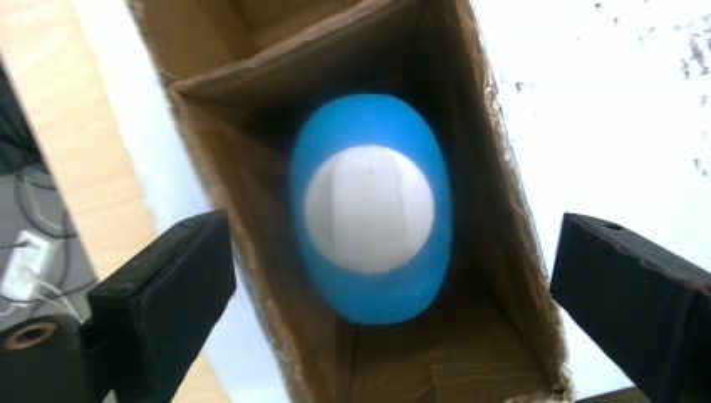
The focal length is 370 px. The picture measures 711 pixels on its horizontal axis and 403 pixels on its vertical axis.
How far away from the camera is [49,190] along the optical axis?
101.0 cm

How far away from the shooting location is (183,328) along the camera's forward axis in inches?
2.93

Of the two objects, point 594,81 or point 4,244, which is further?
point 4,244

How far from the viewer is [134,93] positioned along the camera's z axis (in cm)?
29.6

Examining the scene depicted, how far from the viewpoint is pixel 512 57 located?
0.291 m

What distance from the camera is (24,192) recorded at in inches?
39.98

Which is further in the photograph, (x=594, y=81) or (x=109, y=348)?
(x=594, y=81)

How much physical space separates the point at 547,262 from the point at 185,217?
0.311 metres

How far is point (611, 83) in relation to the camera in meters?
0.297

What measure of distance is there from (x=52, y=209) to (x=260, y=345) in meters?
1.030

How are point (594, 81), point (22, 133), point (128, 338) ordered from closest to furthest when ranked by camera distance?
point (128, 338) → point (594, 81) → point (22, 133)

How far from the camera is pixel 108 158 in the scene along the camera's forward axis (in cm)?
31.1

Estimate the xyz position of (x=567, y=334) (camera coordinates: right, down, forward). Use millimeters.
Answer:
(181, 113, 309)

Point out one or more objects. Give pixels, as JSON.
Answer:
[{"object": "brown box walls", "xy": [493, 209]}, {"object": "bottle", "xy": [369, 209]}]

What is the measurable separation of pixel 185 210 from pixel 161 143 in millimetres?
58

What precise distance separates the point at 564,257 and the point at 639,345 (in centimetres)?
2.6

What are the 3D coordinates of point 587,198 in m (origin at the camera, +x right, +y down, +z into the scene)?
(0.198, -0.003, 0.309)

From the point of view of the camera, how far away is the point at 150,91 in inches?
11.54
